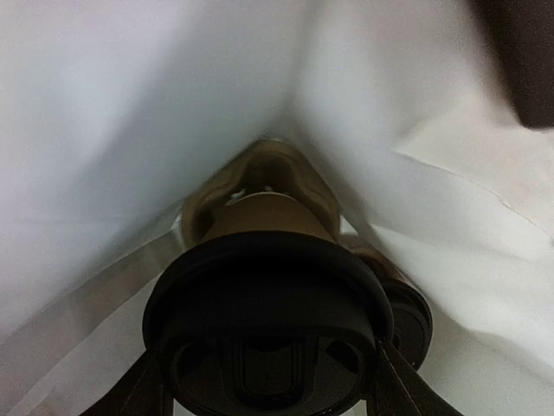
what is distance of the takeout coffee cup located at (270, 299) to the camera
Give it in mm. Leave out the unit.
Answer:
75
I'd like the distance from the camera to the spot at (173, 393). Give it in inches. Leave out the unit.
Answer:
3.1
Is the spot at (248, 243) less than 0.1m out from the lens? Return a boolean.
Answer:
True
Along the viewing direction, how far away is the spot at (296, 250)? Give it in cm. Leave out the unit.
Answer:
8.1
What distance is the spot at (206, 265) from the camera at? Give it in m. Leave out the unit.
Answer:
0.081
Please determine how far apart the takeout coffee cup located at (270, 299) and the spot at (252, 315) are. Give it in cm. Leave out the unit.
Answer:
0.7
